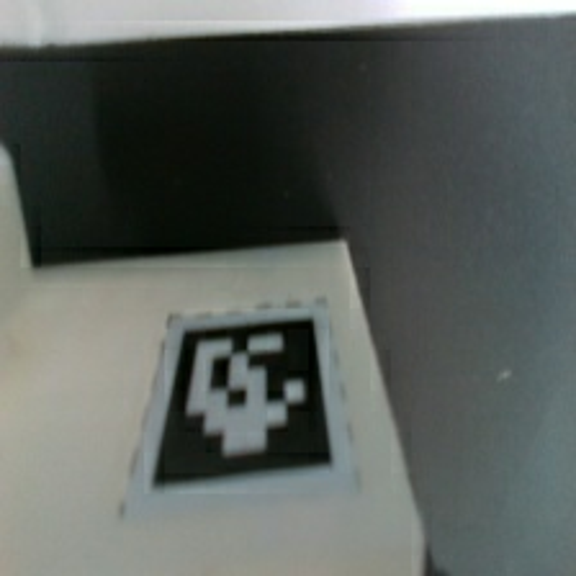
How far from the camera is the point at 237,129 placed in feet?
0.240

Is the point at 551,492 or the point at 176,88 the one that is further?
the point at 551,492

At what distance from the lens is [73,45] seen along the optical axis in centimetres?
6.8

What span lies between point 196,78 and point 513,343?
71mm

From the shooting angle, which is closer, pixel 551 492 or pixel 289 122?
pixel 289 122

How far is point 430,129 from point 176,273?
50 millimetres

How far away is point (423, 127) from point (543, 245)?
3.0 centimetres

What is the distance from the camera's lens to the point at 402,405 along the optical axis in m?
0.089

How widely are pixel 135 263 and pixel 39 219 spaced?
0.059 ft

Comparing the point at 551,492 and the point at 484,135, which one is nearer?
the point at 484,135

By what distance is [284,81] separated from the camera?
72 mm

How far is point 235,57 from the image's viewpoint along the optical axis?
70 millimetres

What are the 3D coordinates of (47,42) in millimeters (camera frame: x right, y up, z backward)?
(-41, 23, -68)

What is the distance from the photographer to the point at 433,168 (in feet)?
0.252

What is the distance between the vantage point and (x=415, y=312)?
84mm

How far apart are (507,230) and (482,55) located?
0.069 feet

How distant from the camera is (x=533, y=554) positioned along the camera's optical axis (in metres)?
0.102

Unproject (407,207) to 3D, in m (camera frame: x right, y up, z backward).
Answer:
(0.022, 0.008, -0.078)

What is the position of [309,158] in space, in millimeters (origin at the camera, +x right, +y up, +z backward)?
(3, 13, -75)

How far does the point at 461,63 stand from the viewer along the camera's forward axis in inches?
2.86
